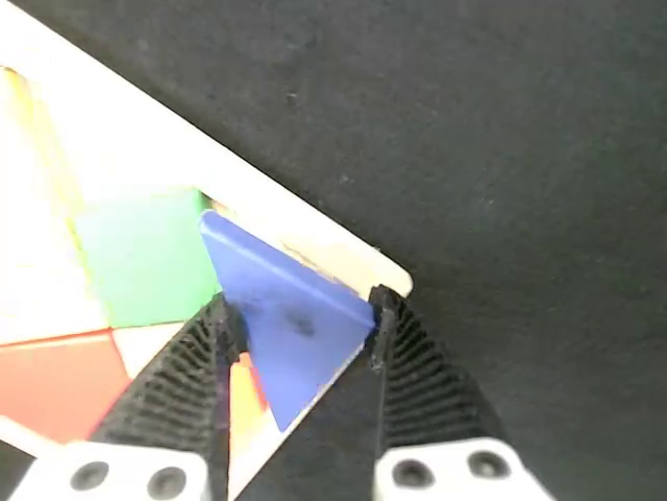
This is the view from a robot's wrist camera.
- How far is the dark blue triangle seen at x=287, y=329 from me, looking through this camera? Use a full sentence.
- In camera coordinates, the dark blue triangle seen at x=287, y=329 has a depth of 12.2 cm.
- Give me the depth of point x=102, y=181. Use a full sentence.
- The depth of point x=102, y=181 is 12.1 cm.
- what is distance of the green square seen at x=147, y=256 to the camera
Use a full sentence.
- The camera sees the green square seen at x=147, y=256 at a depth of 12.5 cm.
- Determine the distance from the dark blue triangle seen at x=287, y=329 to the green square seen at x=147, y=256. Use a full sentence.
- Measured point to point, the dark blue triangle seen at x=287, y=329 and the green square seen at x=147, y=256 are 4.2 cm apart.
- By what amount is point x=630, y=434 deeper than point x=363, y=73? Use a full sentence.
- Behind point x=363, y=73, at a greater camera distance, sits point x=630, y=434, by 4.4 cm.
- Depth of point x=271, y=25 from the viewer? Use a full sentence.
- In camera coordinates, point x=271, y=25 has a depth of 10.8 cm.
